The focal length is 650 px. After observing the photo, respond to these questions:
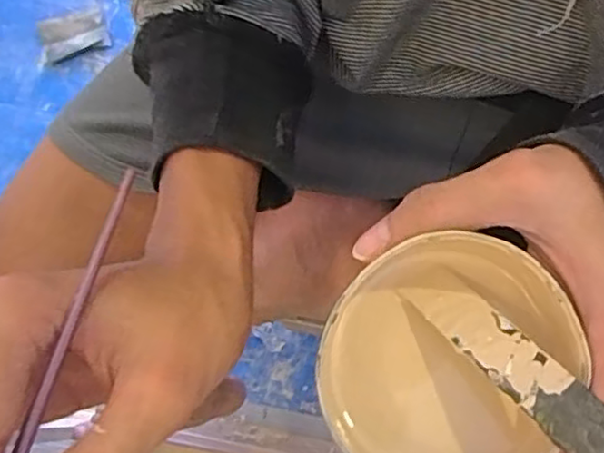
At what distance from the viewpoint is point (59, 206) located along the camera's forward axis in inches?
18.59

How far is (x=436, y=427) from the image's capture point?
223 mm

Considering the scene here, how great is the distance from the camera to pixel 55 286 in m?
0.216

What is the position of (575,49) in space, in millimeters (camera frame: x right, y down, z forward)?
(140, -90, 315)

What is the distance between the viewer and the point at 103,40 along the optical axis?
1247mm

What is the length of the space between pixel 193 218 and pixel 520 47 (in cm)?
18.5

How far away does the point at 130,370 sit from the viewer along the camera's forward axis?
0.210m

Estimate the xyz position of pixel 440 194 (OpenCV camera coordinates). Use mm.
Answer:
(46, -10, 207)

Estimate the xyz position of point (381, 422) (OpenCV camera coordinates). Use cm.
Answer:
(3.0, 6.9, 22.5)

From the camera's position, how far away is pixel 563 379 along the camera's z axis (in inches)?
7.64

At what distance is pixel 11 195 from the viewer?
1.640 feet

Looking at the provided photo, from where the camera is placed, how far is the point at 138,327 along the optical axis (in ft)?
0.710

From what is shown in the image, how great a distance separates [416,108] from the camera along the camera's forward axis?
0.397 meters
